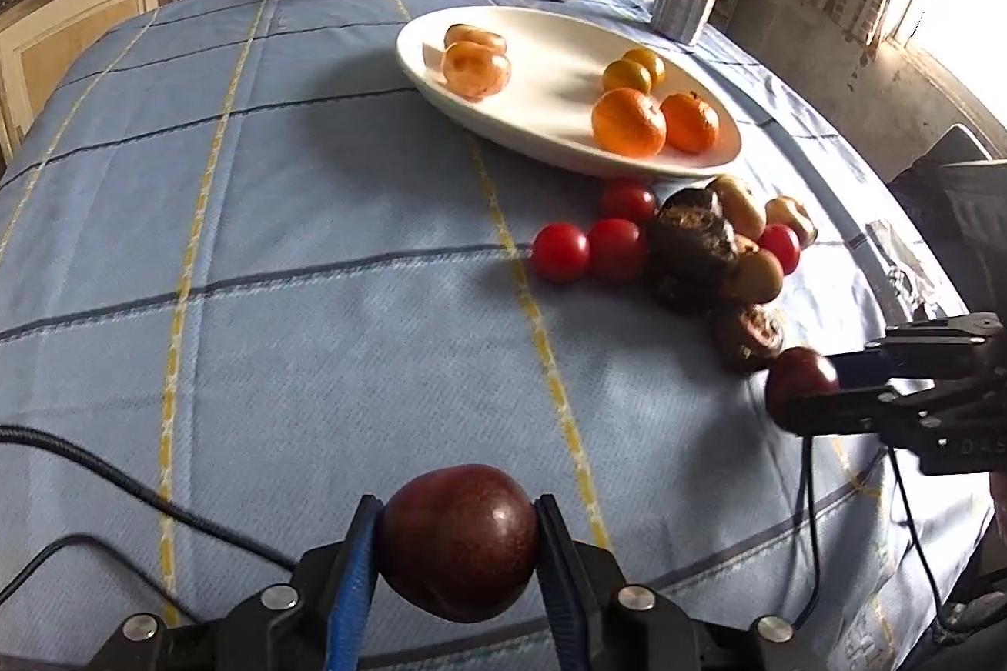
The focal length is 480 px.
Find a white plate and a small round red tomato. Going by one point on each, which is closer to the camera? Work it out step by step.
White plate: at (559, 57), depth: about 32.5 cm
Small round red tomato: at (559, 252), depth: about 19.8 cm
Comparison: 19.8 < 32.5
Closer: small round red tomato
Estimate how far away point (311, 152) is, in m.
0.243
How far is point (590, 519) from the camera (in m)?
0.166
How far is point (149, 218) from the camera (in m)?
0.210
